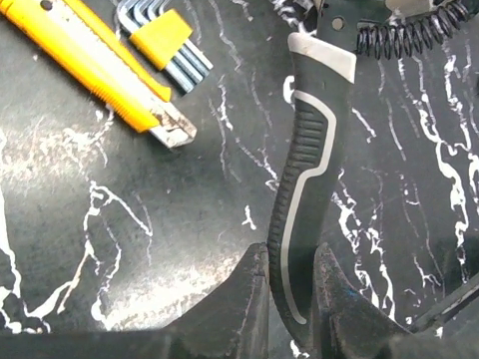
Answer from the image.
How far should the jaws open to grab the yellow holder?
Best guess: 0.021 m.

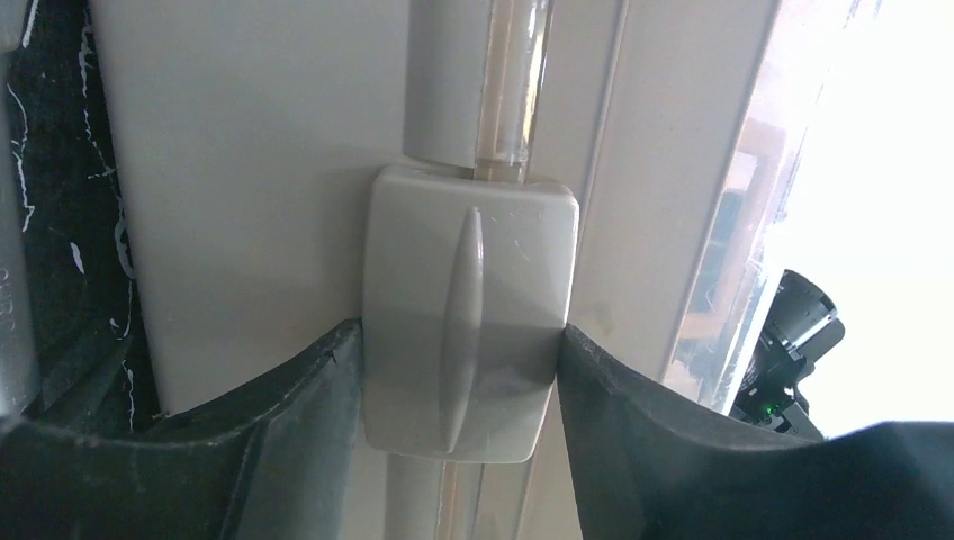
How far should the jaws open to grab the cream latch?
Best guess: 0.055 m.

